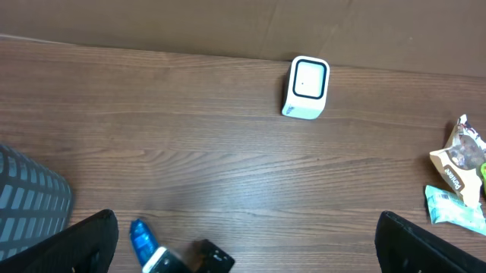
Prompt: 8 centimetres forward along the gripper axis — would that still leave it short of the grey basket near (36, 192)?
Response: Yes

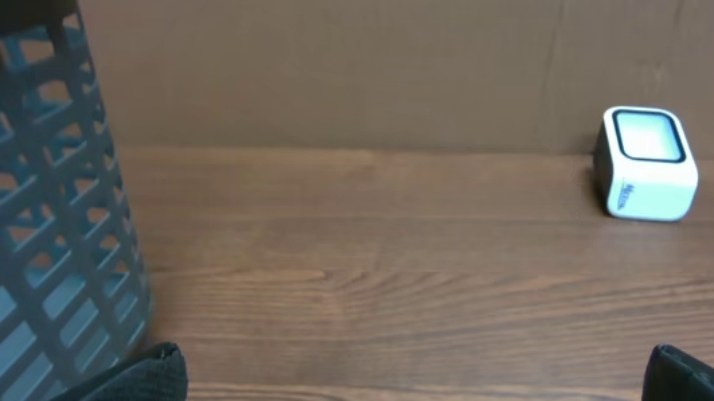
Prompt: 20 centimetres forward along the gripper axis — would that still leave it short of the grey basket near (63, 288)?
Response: No

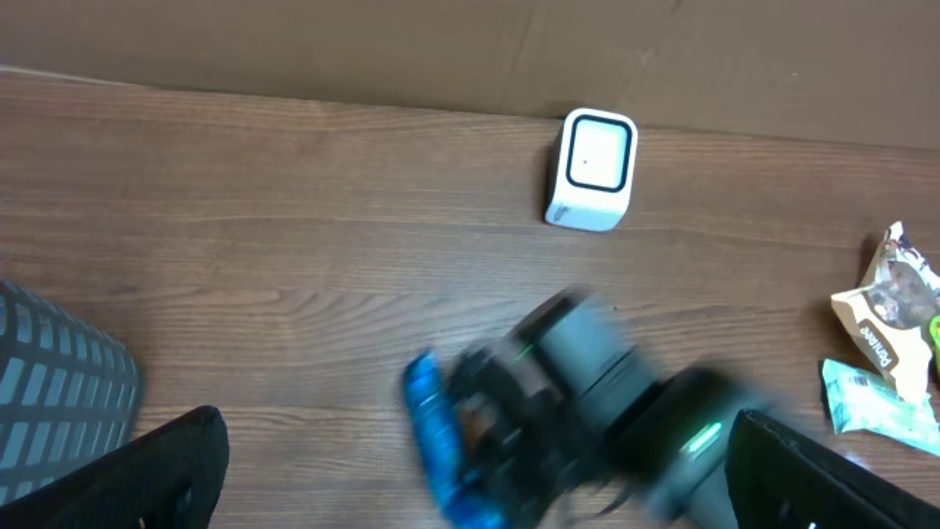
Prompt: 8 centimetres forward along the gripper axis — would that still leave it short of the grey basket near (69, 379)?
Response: Yes

